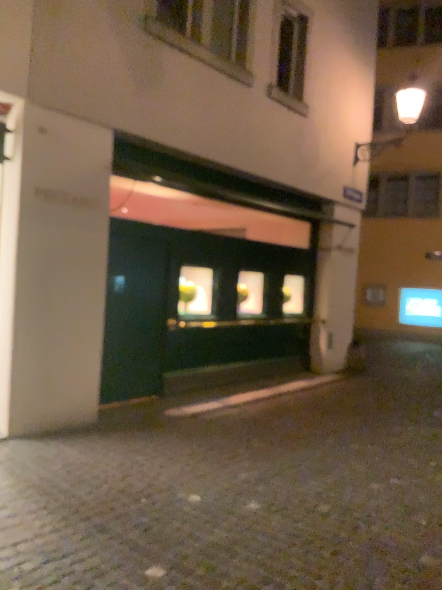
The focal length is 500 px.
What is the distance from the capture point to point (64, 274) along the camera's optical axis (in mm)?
4883

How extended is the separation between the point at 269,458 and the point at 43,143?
3648 mm

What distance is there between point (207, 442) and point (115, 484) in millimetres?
1240

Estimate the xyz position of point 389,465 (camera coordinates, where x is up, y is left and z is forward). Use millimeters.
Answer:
(-1537, -1468, 4340)

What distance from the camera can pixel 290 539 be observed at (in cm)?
302

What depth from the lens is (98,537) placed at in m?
3.02

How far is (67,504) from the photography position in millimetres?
3422

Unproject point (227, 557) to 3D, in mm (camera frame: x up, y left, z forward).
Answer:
(-1508, -44, 2801)

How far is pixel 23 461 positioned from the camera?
409 cm

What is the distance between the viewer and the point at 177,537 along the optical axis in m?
3.03

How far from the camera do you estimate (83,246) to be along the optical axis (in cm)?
500

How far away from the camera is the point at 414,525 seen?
10.8ft

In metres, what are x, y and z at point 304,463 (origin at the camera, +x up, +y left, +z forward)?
(-1.52, -0.73, 4.34)

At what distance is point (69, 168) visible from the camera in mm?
4914
